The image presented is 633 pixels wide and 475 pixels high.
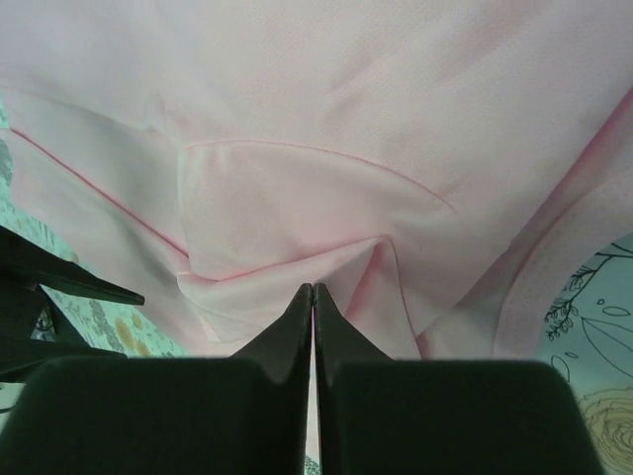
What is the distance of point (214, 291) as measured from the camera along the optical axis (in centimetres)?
21.9

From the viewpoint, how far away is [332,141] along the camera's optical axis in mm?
156

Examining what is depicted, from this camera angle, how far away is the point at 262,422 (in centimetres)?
4.5

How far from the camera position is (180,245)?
280 millimetres

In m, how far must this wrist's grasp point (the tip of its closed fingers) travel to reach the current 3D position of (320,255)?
0.029

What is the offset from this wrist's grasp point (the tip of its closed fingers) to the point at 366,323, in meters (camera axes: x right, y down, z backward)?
(0.023, 0.017, -0.024)

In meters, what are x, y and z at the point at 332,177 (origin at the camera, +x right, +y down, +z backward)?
(0.007, -0.027, -0.161)

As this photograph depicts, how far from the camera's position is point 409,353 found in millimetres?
166

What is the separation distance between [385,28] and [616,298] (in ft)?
0.370

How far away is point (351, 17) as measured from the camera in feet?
0.440

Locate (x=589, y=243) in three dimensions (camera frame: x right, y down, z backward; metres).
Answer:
(0.081, 0.001, -0.114)

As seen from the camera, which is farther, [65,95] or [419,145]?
[65,95]

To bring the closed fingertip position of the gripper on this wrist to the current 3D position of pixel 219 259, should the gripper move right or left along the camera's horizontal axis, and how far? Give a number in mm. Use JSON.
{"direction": "left", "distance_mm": 51}

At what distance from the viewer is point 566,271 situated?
0.400ft

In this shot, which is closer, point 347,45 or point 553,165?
point 553,165

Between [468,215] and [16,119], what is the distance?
1.690 feet

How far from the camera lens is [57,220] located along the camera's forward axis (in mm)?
442

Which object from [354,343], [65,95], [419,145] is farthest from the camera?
[65,95]

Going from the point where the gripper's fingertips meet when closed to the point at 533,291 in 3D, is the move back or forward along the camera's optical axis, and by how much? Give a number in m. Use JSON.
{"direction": "back", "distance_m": 0.019}

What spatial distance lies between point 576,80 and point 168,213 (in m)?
0.247

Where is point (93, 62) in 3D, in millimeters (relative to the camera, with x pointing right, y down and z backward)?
(-163, -130, -280)

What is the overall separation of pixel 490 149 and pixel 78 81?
32.1 centimetres

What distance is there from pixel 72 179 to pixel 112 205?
2.98 inches

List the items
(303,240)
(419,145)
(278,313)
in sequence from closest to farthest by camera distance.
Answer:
(419,145) < (303,240) < (278,313)

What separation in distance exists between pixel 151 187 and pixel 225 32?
0.142 metres

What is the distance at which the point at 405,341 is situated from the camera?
0.165 m

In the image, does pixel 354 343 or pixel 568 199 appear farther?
pixel 568 199
